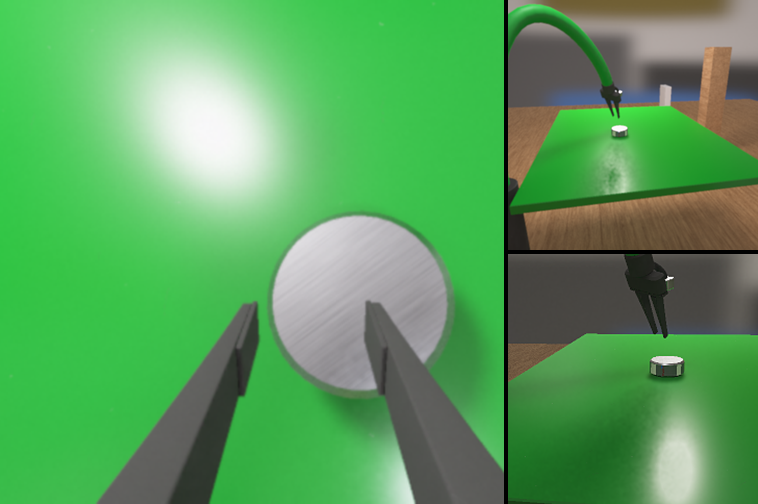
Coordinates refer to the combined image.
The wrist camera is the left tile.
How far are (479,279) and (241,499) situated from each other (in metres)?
0.16

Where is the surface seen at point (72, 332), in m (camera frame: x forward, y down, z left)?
(0.242, 0.048, 0.103)

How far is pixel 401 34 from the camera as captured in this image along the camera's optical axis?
0.718 ft

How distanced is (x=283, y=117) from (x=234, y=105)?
0.04 meters

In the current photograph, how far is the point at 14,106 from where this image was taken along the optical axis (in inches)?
11.90

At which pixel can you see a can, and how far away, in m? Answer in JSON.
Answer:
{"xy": [338, 291], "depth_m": 0.161}

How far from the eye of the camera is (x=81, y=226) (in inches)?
10.18

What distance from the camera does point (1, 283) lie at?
26.7 cm

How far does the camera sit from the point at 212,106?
25.0 centimetres

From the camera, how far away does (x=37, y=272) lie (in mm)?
260

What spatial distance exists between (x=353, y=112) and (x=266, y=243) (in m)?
0.10

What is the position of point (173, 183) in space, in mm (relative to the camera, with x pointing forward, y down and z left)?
(245, -43, 47)

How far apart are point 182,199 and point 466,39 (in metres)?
0.20

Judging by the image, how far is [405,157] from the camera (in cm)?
20.0

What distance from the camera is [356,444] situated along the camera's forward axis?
17.5 centimetres
